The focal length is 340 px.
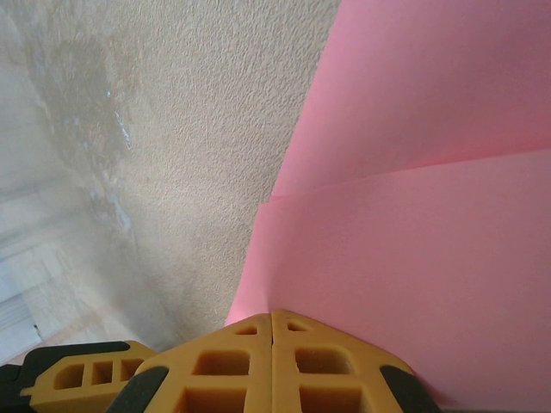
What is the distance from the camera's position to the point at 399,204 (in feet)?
0.178

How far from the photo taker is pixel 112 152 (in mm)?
124

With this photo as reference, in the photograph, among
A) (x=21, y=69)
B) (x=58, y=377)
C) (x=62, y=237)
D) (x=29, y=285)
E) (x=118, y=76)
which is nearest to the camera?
(x=118, y=76)

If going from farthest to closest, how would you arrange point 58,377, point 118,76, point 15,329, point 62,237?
1. point 15,329
2. point 62,237
3. point 58,377
4. point 118,76

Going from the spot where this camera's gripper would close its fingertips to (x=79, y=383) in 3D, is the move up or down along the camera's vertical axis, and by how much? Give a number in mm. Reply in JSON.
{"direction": "down", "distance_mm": 41}

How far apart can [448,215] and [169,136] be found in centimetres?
7.4

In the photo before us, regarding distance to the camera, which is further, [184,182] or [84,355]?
[84,355]

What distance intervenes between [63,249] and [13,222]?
0.154 metres

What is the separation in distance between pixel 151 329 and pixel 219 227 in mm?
105

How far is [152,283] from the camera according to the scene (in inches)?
5.74

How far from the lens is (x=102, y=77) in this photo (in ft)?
0.355

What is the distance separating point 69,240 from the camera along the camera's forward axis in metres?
0.214

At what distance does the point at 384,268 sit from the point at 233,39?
53mm

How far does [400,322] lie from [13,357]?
0.794 meters

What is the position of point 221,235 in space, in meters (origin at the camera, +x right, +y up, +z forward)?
(-0.015, -0.009, 0.096)

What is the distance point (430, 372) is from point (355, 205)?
0.032 meters

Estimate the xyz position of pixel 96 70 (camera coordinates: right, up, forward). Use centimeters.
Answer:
(-5.7, 4.3, 10.9)

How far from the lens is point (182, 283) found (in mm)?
125

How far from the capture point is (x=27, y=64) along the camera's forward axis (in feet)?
0.485

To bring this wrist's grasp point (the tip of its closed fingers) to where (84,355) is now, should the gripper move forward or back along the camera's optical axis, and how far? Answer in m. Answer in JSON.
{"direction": "forward", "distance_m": 0.050}

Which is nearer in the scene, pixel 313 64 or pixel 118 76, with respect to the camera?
pixel 313 64

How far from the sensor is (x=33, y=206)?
0.811 ft

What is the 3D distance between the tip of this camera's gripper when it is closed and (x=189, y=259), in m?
0.039

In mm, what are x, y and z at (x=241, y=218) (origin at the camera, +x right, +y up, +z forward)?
(-8, -4, 87)

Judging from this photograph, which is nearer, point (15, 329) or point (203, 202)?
point (203, 202)

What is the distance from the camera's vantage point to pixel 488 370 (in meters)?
0.053

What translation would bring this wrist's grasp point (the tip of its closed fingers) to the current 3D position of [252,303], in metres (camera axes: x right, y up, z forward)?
(-0.006, 0.006, 0.000)
